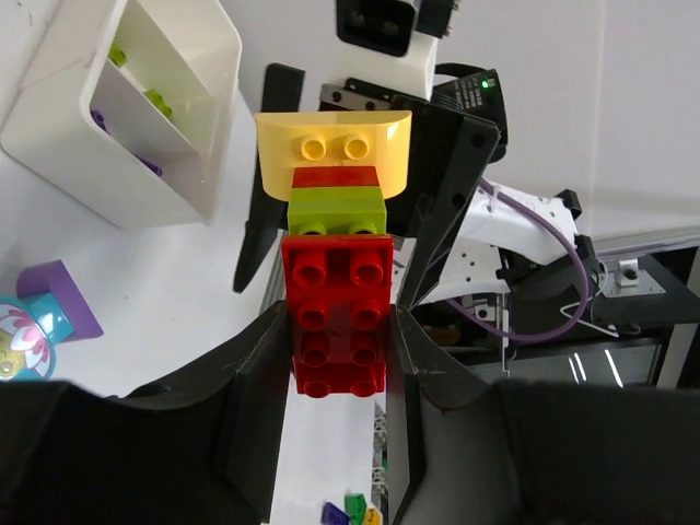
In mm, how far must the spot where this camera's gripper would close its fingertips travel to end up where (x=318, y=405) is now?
639

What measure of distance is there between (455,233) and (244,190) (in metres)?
0.455

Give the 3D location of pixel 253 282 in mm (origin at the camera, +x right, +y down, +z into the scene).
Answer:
(-138, 23, 615)

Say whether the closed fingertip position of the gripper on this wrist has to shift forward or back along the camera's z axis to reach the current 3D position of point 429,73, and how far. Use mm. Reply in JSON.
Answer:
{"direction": "forward", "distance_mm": 96}

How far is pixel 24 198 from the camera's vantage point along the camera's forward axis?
314mm

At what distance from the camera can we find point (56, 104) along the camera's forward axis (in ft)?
0.916

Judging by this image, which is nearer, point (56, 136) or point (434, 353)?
point (434, 353)

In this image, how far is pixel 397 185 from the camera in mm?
174

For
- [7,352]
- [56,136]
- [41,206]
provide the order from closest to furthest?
[7,352], [56,136], [41,206]

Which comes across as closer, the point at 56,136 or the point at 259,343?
the point at 259,343

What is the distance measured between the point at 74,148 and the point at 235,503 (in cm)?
29.3

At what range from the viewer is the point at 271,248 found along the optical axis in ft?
2.272

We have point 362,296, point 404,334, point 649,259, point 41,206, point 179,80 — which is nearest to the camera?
point 404,334

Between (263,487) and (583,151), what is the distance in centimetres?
82.6

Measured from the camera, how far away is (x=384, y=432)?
1.101m

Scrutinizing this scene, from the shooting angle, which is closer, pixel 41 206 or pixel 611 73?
pixel 41 206

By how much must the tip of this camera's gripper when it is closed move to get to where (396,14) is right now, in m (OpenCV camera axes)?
(0.029, -0.143, 0.064)

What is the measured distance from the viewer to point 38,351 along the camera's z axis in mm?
272

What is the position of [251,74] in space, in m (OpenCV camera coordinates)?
(-0.166, -0.321, 0.717)

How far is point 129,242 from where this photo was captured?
1.326 feet

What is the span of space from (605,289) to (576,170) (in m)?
0.291

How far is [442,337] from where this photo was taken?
4.386 metres

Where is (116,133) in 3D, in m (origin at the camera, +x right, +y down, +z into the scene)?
(-0.214, -0.122, 0.391)

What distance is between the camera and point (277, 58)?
0.696 metres

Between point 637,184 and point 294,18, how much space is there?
2.212ft

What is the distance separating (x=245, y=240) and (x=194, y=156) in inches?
9.34

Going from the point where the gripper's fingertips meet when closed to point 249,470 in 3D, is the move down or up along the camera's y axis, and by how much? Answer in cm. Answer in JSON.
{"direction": "down", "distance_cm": 2.7}
